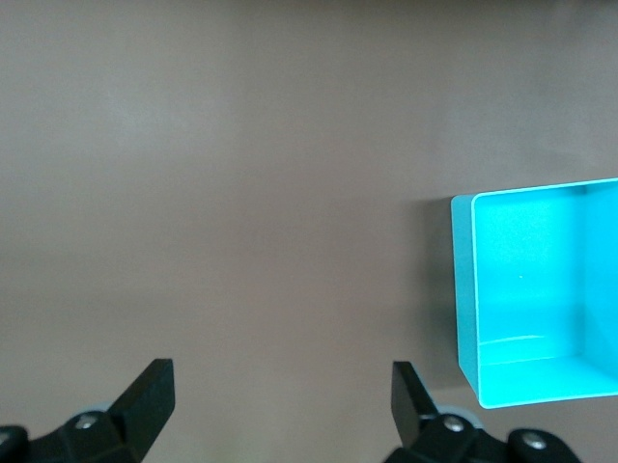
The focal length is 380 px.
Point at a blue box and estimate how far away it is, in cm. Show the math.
Location: (535, 248)
Opposite edges: (534, 187), (544, 402)
Apparent span = √((544 - 534)² + (402 - 187)²) = 215 px
Physical span ≈ 33.0 cm
Depth = focal length × physical span / apparent span = 380 × 33.0 / 215 = 58.3 cm
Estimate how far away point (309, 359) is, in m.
0.64
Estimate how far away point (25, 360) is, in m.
0.64
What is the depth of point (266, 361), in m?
0.64
